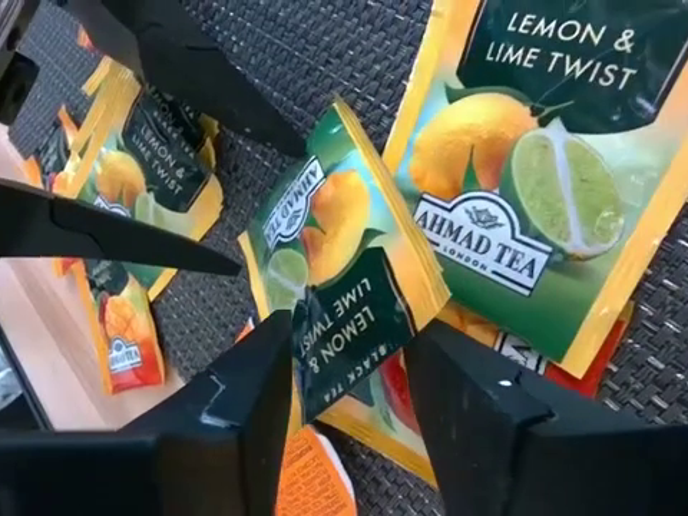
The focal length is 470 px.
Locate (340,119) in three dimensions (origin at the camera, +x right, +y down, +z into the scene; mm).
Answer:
(-1, -39, 131)

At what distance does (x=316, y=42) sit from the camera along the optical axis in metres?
0.139

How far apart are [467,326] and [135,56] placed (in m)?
0.110

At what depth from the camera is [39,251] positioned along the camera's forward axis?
108 millimetres

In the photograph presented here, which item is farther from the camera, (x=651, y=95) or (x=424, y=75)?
(x=424, y=75)

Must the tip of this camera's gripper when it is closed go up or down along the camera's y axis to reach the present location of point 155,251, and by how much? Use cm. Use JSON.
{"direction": "up", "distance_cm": 2.0}

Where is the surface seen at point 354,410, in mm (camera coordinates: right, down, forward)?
(3, 45, 140)

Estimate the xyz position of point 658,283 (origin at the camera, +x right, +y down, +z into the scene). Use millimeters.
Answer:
(61, 5, 95)

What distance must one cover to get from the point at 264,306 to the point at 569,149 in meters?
0.090

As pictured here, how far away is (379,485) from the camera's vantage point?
14.1 cm

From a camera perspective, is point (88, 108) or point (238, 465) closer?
point (238, 465)

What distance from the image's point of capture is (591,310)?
0.099 meters

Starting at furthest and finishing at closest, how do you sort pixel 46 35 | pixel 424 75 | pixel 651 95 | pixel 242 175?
1. pixel 46 35
2. pixel 242 175
3. pixel 424 75
4. pixel 651 95

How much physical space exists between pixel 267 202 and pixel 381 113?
4.8cm

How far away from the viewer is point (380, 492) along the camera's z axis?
0.463 ft

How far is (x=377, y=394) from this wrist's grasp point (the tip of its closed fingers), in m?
0.033

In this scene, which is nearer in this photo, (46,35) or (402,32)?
(402,32)

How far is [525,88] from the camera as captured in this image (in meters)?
0.104

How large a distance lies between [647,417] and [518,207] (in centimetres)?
5.0

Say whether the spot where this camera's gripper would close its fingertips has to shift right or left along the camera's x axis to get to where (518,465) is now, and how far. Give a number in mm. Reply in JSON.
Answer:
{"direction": "right", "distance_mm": 20}

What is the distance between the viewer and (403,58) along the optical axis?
0.403 feet

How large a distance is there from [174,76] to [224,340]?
100 millimetres

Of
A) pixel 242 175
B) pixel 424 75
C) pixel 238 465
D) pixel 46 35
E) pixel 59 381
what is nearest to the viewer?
pixel 238 465

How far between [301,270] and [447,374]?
2.20 inches

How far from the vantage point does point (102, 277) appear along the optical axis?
22.8 cm

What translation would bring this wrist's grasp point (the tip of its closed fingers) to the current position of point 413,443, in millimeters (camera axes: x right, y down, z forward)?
(16, 33, 19)

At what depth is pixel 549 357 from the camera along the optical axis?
10.4 centimetres
